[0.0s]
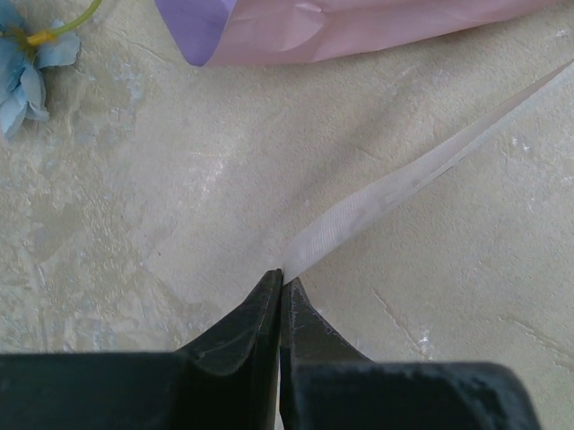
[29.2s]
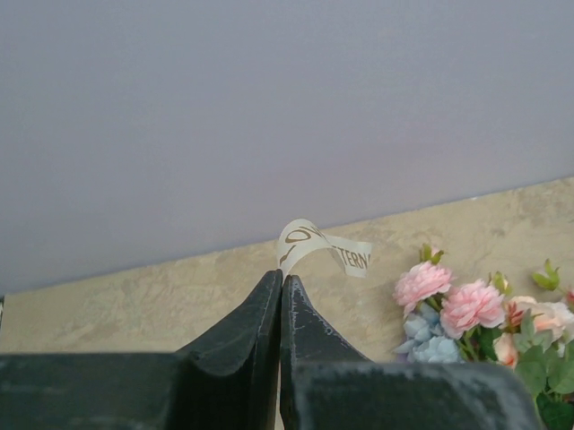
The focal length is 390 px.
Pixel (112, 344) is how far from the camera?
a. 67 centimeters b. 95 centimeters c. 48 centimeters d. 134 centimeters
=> c.
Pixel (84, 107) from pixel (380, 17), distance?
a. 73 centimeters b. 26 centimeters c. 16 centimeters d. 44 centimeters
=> b.
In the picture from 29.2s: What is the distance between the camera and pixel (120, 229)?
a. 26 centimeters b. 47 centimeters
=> b.
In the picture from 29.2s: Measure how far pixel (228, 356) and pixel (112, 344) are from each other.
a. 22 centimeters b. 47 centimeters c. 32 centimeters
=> b.
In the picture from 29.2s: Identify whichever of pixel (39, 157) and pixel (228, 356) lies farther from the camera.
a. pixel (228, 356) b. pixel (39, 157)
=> b.
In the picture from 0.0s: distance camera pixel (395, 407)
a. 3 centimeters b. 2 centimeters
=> a.
